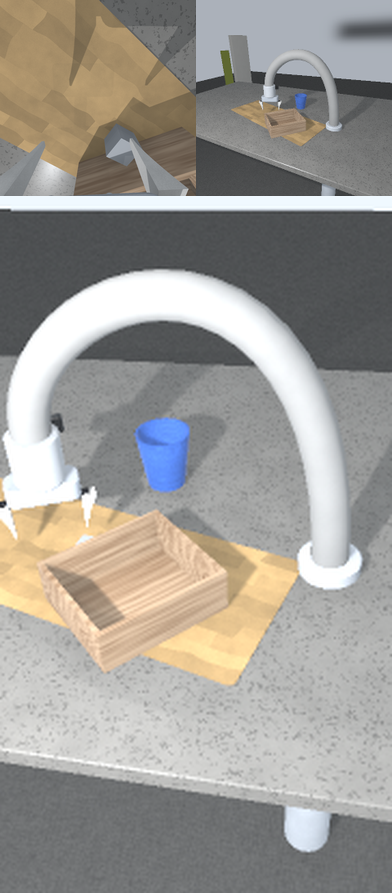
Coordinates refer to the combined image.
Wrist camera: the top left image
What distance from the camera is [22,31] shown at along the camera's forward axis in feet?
0.439

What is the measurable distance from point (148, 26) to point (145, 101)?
9.9 centimetres

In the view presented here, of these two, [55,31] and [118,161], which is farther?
[118,161]

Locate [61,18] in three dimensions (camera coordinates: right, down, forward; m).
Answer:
(-0.044, -0.096, 0.130)

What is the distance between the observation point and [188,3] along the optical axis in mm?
130

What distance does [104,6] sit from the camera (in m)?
0.128

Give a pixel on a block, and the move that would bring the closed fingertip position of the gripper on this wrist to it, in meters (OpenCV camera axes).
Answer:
(120, 145), offset (0.042, 0.011, 0.017)

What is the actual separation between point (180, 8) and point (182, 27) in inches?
0.85

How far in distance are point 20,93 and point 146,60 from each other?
184 mm

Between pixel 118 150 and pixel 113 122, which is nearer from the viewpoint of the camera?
pixel 118 150

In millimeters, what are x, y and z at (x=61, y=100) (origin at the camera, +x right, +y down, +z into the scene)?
(-55, 4, 163)

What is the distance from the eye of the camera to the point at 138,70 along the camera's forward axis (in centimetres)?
15.2

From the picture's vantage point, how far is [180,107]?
0.172 metres

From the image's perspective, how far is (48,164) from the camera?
205 millimetres

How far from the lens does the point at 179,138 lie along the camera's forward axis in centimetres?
16.7

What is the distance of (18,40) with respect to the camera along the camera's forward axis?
0.136 metres

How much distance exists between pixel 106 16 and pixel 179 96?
6.04 inches
